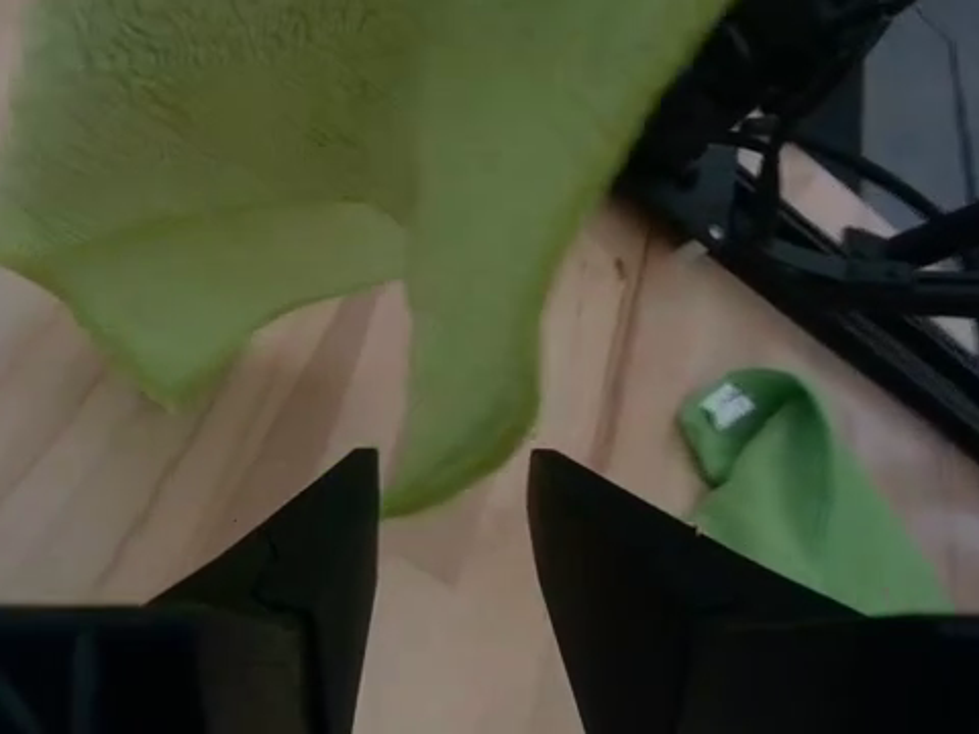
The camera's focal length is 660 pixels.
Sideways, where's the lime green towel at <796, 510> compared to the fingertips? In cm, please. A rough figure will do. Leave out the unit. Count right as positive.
18

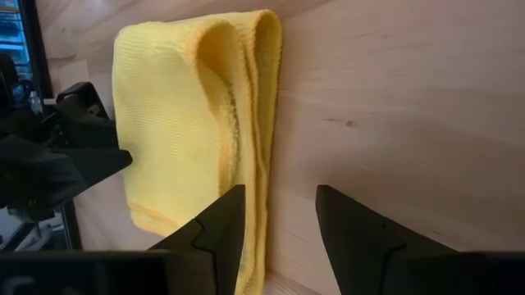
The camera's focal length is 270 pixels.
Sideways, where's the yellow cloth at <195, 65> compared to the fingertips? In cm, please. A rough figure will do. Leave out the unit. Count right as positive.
-4

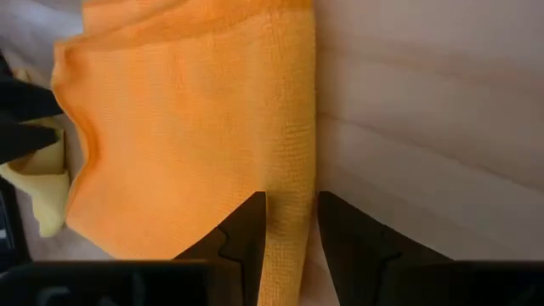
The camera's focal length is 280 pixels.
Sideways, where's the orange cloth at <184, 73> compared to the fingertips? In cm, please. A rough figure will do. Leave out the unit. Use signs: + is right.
-5

